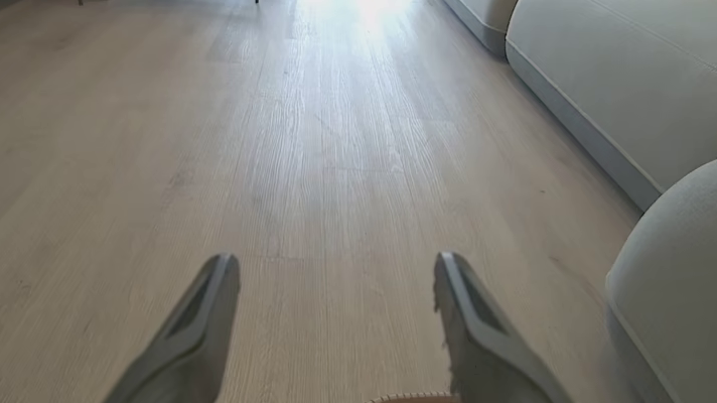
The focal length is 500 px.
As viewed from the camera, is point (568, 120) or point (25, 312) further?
point (568, 120)

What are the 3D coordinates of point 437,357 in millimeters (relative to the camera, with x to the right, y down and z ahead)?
(110, 219, 692)

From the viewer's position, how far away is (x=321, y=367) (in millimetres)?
654

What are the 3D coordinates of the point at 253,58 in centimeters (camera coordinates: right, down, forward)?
(-35.3, -47.7, 165.2)

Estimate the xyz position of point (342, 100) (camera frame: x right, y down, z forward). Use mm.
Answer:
(-47, -292, 1429)

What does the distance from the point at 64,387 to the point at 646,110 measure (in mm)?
1100

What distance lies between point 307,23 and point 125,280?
1.604 meters

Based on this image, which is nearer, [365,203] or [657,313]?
[657,313]

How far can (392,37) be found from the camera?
2.032 m

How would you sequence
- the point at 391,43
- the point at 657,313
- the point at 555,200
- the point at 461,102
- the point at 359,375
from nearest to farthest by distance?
the point at 657,313, the point at 359,375, the point at 555,200, the point at 461,102, the point at 391,43

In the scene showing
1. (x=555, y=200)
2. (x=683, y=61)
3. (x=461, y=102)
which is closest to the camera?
(x=683, y=61)

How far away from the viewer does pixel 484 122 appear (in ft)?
4.632

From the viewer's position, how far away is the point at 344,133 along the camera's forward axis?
1249 mm

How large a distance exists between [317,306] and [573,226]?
0.578 meters

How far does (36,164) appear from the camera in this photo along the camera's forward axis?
0.999 metres

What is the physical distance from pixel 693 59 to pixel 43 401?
45.76 inches

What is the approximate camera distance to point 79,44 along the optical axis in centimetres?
159.8

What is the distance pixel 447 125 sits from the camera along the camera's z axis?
1.359 metres

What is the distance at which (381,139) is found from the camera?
48.83 inches

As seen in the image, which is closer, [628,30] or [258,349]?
[258,349]

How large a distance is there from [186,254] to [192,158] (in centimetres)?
32.4

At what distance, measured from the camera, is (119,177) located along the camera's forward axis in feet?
3.234

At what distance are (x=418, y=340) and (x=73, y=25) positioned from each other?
1.754m
